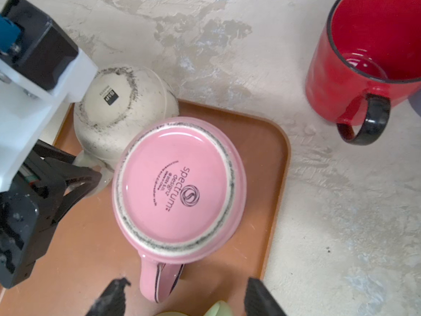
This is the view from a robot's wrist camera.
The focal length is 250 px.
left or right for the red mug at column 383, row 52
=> right
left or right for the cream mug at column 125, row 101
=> left
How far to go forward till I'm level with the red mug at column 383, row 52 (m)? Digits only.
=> 0.195
